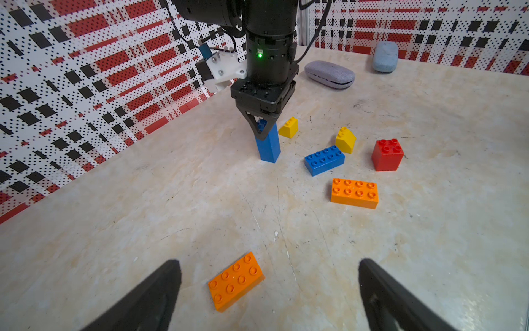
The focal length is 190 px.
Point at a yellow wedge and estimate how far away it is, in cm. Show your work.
Position in the image: (288, 128)
Endpoints: (283, 136), (297, 121)
Size in the image = √((297 - 283)² + (136 - 121)²) = 21 px
Physical size ≈ 4.2 cm
Depth = focal length × physical size / size in the image = 190 × 4.2 / 21 = 38.0 cm
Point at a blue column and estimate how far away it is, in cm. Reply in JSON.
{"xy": [270, 148], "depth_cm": 34.3}
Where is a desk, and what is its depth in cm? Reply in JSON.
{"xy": [172, 200], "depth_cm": 34.9}
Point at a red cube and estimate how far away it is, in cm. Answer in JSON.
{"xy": [387, 155], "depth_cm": 29.1}
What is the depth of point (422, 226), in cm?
24.8
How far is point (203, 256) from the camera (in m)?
0.272
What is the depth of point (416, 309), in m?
0.063
